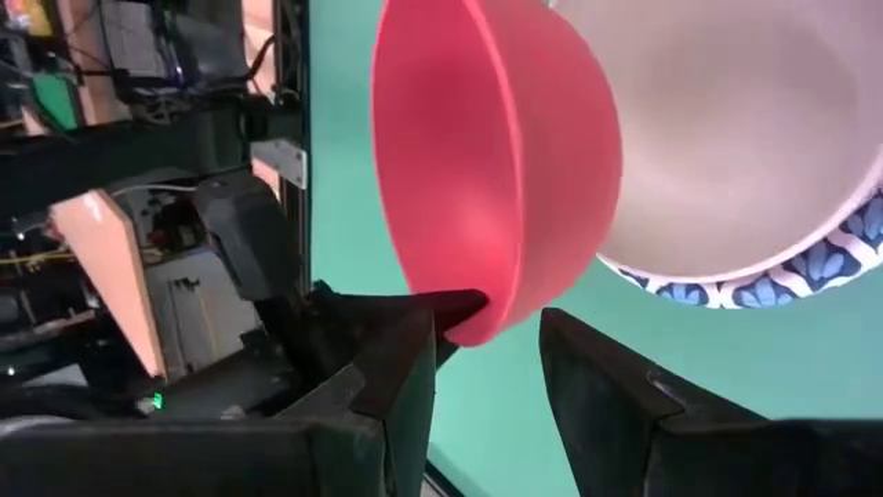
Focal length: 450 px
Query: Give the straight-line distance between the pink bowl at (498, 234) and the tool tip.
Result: 124 mm
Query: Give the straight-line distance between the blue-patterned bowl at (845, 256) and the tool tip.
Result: 189 mm
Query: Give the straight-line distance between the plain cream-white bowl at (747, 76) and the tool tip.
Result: 226 mm
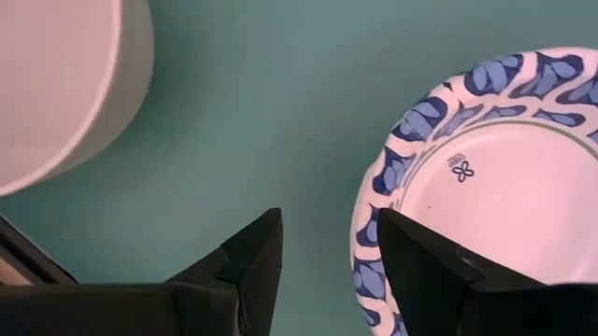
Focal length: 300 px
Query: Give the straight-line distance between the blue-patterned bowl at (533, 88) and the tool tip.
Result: 123 mm
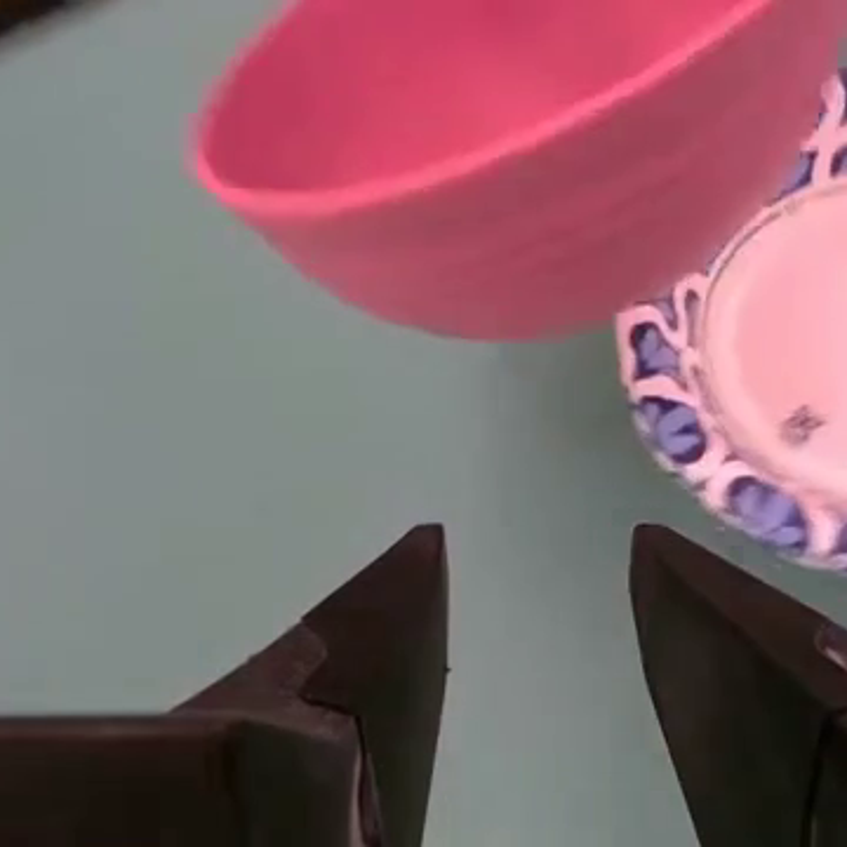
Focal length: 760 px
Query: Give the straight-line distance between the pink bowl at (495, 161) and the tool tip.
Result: 71 mm
